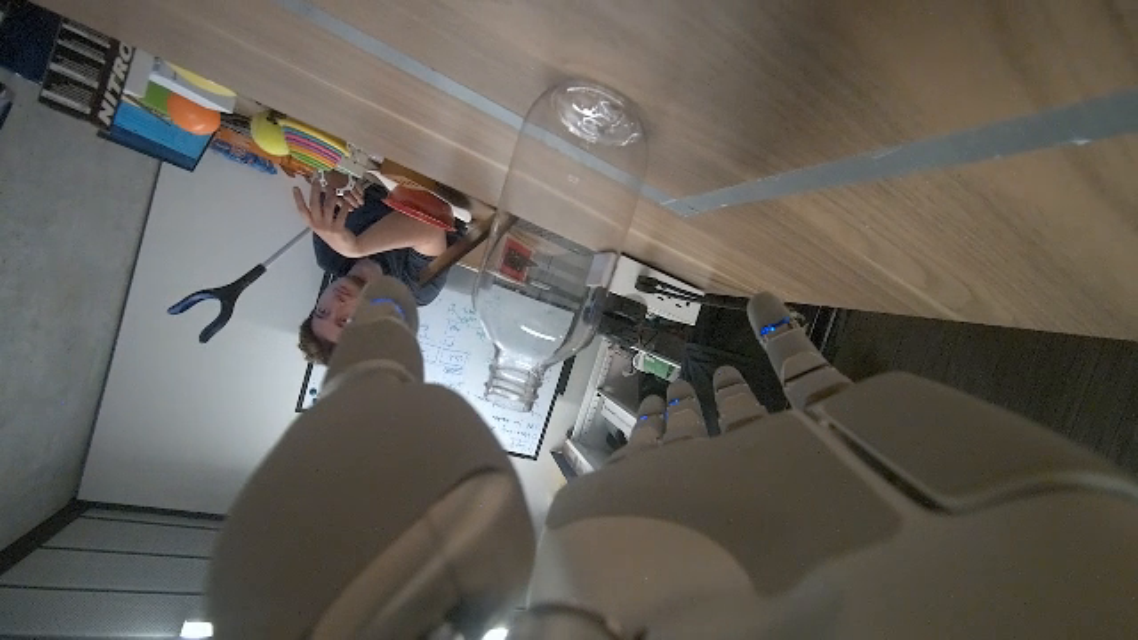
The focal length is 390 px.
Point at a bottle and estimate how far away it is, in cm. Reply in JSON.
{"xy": [571, 192], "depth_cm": 17.3}
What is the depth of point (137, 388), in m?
1.752
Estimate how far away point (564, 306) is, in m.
0.176
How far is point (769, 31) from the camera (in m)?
0.112
